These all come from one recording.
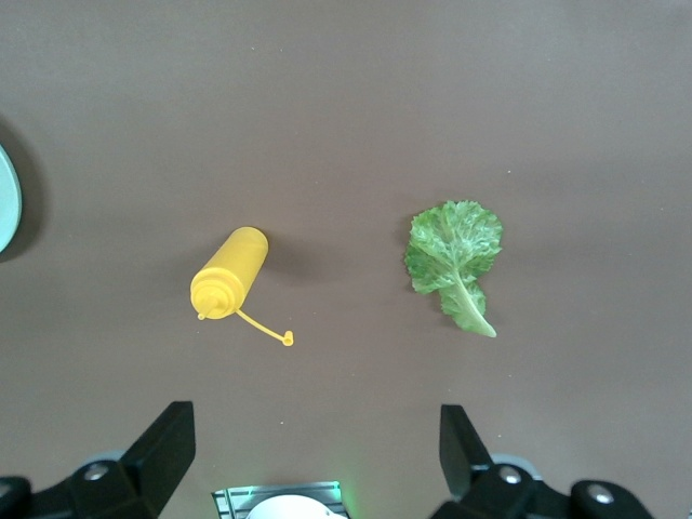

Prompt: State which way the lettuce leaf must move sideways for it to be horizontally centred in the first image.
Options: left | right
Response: left

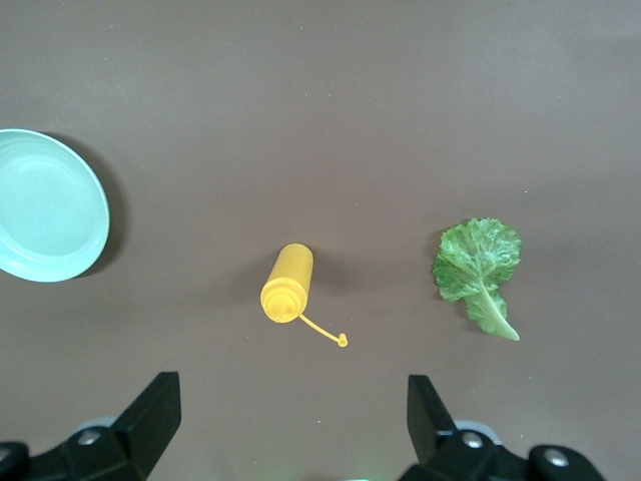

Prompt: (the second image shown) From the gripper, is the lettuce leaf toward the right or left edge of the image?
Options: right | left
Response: right

